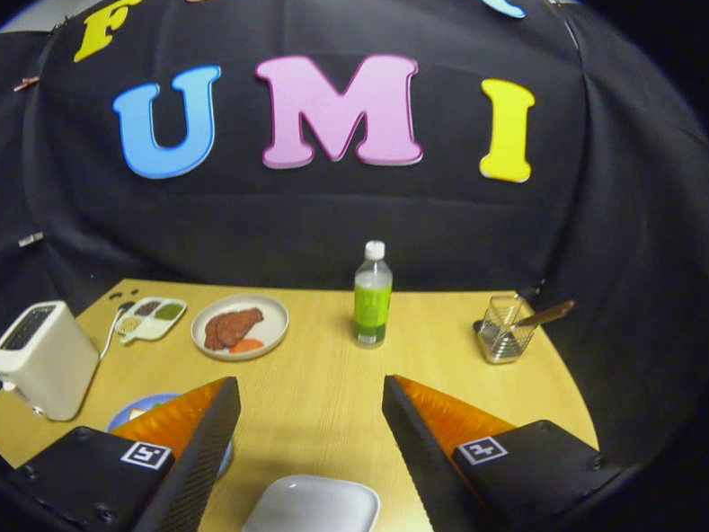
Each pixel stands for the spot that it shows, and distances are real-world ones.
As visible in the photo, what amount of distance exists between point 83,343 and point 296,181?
61.3cm

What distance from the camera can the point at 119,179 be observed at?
0.606 metres

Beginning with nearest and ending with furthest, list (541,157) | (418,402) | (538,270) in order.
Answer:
(418,402) → (541,157) → (538,270)

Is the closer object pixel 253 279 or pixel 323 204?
pixel 323 204

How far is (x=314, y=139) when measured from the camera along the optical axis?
1.979 ft

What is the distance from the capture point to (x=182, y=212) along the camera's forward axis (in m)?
0.668

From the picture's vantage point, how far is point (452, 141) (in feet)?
2.045

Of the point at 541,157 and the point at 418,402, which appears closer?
the point at 418,402

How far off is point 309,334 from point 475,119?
0.691 m

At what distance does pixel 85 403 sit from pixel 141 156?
69.3 centimetres

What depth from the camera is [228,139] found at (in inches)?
23.07

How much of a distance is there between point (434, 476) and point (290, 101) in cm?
71.6

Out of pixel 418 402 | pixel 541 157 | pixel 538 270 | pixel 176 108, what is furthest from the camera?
pixel 538 270

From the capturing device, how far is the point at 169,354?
0.467 meters

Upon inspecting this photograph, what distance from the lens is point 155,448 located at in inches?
2.25

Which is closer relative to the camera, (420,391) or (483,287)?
(420,391)

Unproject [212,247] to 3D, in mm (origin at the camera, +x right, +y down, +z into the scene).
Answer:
(-375, -58, 718)

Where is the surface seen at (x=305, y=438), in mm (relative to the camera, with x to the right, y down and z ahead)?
(-59, 271, 335)

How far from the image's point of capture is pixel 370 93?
1.826 ft

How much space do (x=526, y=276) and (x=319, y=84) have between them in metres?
0.839

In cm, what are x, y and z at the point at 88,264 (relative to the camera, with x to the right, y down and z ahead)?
(-94.8, -0.9, 74.1)

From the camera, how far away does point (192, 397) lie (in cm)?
10.5

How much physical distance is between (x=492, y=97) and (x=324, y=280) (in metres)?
0.721
